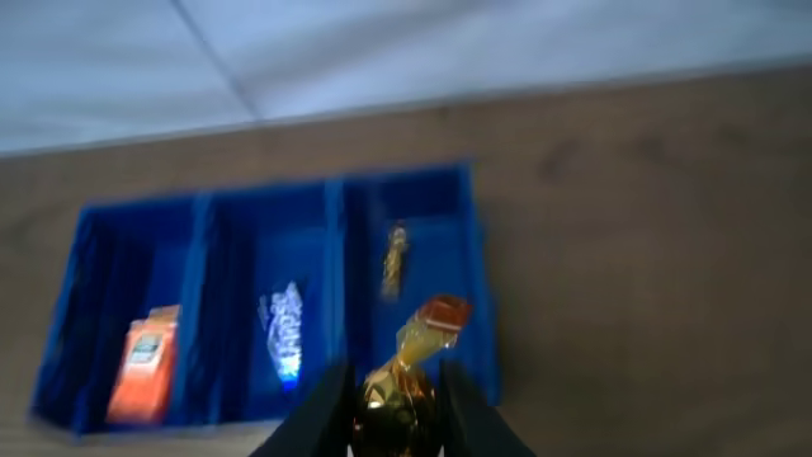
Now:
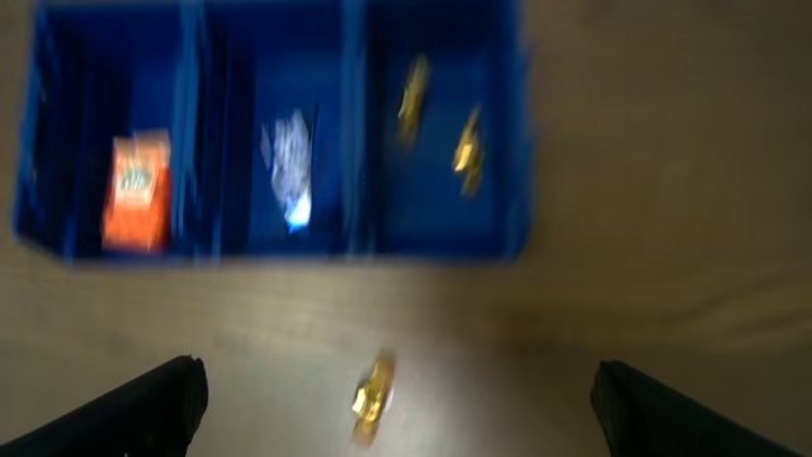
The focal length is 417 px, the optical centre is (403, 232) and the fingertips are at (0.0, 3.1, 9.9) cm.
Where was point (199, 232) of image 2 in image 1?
[199, 398]
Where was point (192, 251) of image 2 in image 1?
[189, 419]
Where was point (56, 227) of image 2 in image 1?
[68, 405]
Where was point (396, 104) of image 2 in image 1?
[380, 265]
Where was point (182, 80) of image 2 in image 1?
[192, 258]
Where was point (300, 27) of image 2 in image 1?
[291, 211]
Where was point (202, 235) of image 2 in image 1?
[201, 401]
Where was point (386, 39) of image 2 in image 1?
[366, 216]
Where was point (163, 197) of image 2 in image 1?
[167, 367]
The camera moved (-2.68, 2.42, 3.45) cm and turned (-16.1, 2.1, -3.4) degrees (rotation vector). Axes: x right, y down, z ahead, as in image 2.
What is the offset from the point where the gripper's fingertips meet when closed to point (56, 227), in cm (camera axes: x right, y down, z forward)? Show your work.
Same point in image 1: (68, 405)
Lens distortion: small
Without the rotation = (68, 405) rotated by (16.1, -2.1, 3.4) degrees = (60, 263)
Disparity in y = 263 - 227 = 36 px
Pixels from centre = 263 - 232 = 31 px
Depth = (focal length · move down - pixels from centre · move ahead) / disparity = (417 · 2.42 - 31 · 3.45) / 36 = (1009.14 - 106.95) / 36 = 902.19 / 36 = 25.1 cm
Right of the camera ≈ -21.1 cm
Down from the camera ≈ -0.3 cm
Offset = (right, down, depth) - fingertips = (-21.1, -0.3, 25.1) - (0.0, 3.1, 9.9) = (-21.1, -3.4, 15.2) cm
Between the fingers? no
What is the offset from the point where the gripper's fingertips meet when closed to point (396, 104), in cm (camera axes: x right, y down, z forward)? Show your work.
Same point in image 1: (380, 265)
Lens distortion: small
Without the rotation = (380, 265) rotated by (16.1, -2.1, 3.4) degrees = (366, 145)
Disparity in y = 145 - 104 = 41 px
Pixels from centre = 145 - 232 = -87 px
Depth = (focal length · move down - pixels from centre · move ahead) / disparity = (417 · 2.42 - (-87) · 3.45) / 41 = (1009.14 - (-300.15)) / 41 = 1309.29 / 41 = 31.9 cm
Right of the camera = (x - centre x) · depth / focal length = (396 - 403) · 31.9 / 417 = -0.5 cm
Down from the camera = (y - centre y) · depth / focal length = (104 - 232) · 31.9 / 417 = -9.8 cm
Offset = (right, down, depth) - fingertips = (-0.5, -9.8, 31.9) - (0.0, 3.1, 9.9) = (-0.5, -12.9, 22.0) cm
Between the fingers? no
